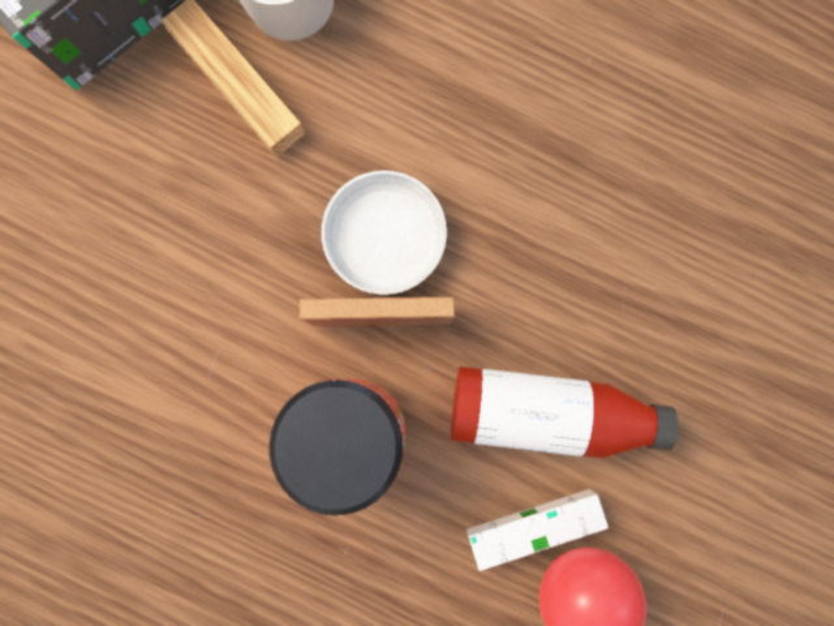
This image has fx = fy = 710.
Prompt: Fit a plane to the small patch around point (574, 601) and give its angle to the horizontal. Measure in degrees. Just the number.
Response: 36

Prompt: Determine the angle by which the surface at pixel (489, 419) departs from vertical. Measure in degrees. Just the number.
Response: 74

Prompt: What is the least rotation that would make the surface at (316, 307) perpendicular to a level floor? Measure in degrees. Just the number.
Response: 88

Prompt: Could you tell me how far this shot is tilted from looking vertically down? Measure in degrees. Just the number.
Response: 5

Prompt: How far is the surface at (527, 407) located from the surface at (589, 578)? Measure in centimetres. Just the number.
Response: 11

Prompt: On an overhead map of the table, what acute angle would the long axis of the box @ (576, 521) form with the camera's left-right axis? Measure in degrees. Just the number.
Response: 18

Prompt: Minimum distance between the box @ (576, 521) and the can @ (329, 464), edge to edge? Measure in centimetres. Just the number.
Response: 7

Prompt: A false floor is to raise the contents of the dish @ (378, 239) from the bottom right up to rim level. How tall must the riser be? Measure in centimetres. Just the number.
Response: 2

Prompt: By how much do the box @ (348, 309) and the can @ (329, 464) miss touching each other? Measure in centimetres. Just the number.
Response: 4

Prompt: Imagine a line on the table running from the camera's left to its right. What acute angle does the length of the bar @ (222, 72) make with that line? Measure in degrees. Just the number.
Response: 49

